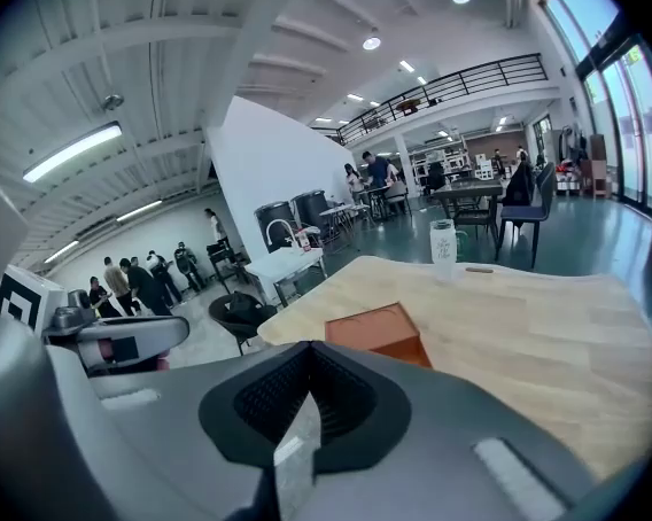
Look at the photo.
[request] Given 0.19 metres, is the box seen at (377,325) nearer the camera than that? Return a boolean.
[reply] false
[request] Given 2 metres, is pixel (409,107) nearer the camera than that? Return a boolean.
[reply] false
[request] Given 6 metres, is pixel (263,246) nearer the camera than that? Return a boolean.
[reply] true
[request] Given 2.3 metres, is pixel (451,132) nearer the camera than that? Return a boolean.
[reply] false
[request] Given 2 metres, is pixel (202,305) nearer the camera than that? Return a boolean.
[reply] false
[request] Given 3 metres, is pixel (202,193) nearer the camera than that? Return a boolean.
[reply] false
